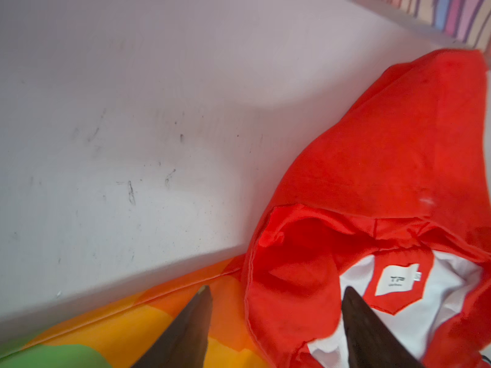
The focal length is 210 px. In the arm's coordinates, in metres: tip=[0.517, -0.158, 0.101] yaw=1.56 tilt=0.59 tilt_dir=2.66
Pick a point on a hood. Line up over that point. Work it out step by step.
Hood: at (377, 143)
Where the gripper would land: (250, 259)
Gap right in the picture ≈ 0.093 m
Gap up in the picture ≈ 0.081 m
Picture right, in the arm's axes = (cos(yaw), sin(yaw)) = (cos(1.56), sin(1.56)) = (0.011, 1.000)
Picture up, in the arm's axes = (-sin(yaw), cos(yaw)) = (-1.000, 0.011)
Move = gap right × picture right + gap up × picture up = 0.093 × (0.011, 1.000) + 0.081 × (-1.000, 0.011) = (-0.080, 0.094) m
New position = tip + move = (0.517, -0.158) + (-0.080, 0.094) = (0.437, -0.064) m
Length of the move = √((-0.080)² + 0.094²) = 0.123 m
Lined up before the move (within 0.02 m)? 0.123 ≥ 0.02, so no
